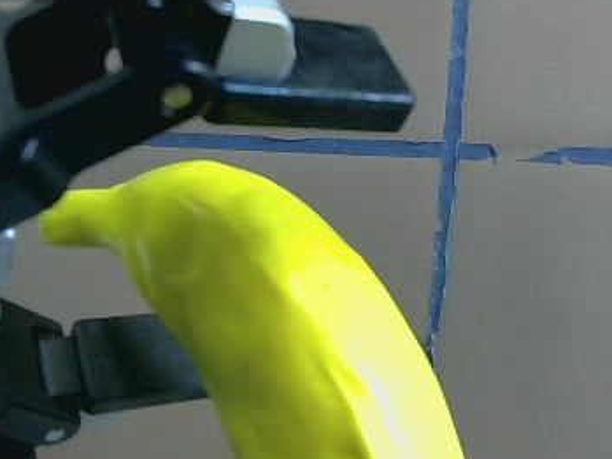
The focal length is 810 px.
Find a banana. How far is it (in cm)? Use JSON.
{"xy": [323, 395], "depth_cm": 12.7}
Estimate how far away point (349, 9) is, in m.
0.503
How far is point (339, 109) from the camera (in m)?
0.147
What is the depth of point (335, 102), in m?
0.146
